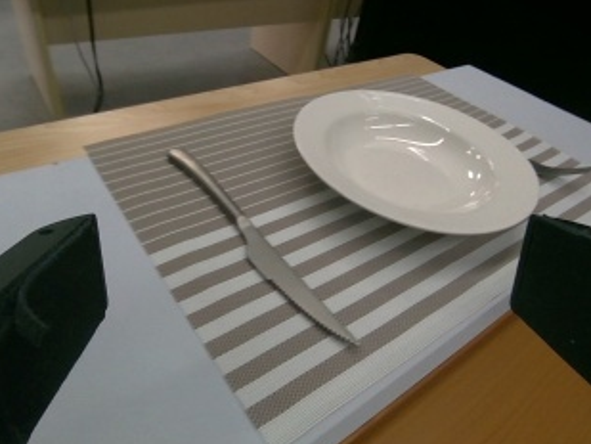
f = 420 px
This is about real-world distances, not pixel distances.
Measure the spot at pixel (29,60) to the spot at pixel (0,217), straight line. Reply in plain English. They're about 1.868m apart.
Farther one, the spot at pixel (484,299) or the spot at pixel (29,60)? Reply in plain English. That would be the spot at pixel (29,60).
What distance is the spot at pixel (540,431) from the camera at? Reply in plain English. Around 0.236m.
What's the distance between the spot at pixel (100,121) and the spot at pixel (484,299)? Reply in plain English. Somewhere around 0.401m.
